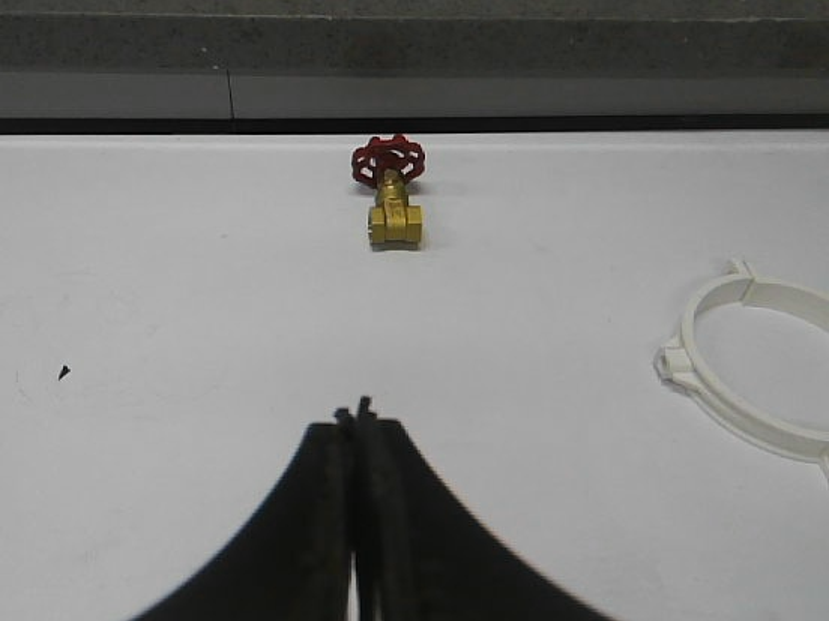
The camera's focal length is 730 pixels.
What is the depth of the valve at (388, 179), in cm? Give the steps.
Actual size ≈ 7.3 cm
Edges: (388, 138), (388, 243)
Apparent size = 243 − 138 = 105 px
Distance from the camera = focal length × actual size ÷ apparent size = 730 × 7.3 ÷ 105 = 50.8 cm
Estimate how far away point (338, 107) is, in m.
0.570
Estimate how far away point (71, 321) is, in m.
0.442
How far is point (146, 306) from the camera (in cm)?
45.2
